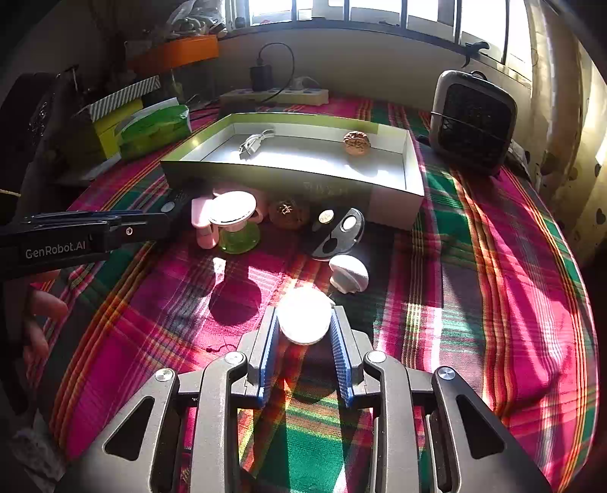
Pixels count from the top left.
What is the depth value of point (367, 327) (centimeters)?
approx. 12.5 centimeters
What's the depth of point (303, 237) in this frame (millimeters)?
approx. 167 millimeters
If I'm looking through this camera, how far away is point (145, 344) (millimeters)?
approx. 116 millimeters
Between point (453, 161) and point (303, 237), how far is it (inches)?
approx. 10.1 inches
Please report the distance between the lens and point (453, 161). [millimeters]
approx. 255 millimeters
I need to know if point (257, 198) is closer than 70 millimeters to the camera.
no
